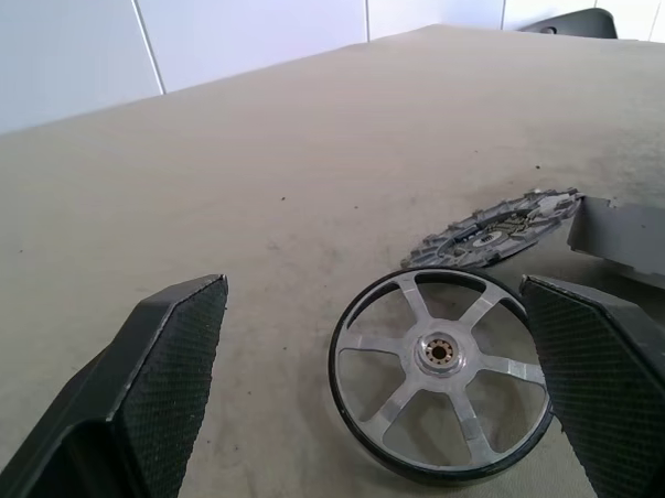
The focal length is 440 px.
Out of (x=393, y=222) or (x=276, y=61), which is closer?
(x=393, y=222)

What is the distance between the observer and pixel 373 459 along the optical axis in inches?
6.27

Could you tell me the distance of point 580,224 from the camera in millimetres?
216

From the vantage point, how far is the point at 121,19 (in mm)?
573

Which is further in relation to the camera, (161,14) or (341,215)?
(161,14)

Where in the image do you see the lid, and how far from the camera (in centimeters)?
[496,227], 24.4 centimeters

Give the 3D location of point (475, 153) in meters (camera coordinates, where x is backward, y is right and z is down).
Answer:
(-0.372, 0.124, -0.082)

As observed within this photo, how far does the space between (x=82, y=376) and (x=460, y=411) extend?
0.462 ft

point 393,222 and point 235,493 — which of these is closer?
point 235,493

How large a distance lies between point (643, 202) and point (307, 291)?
236mm

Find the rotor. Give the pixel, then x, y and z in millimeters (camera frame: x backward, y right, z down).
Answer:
(441, 375), at (-177, 45, 52)

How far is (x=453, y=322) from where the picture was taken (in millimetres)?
190

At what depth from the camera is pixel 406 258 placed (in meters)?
0.260

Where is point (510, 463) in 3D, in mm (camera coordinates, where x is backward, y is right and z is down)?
(-150, 62, 76)

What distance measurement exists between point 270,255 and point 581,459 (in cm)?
22.0

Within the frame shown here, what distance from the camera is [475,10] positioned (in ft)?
3.018

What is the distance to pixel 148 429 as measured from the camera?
0.209ft

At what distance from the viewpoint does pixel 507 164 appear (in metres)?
0.350
